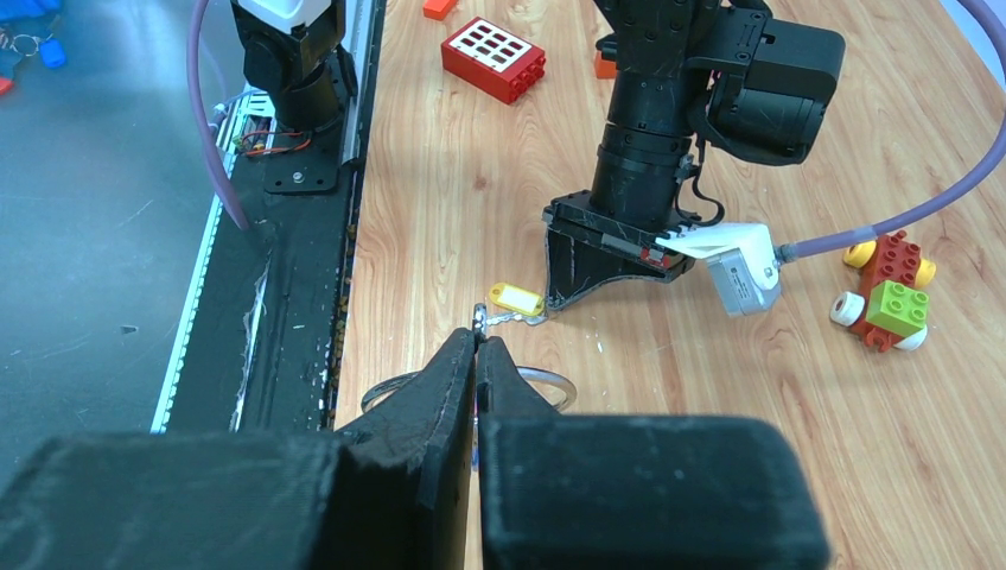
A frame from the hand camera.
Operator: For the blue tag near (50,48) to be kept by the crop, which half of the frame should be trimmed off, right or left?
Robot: right
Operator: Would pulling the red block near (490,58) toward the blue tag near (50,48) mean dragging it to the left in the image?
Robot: yes
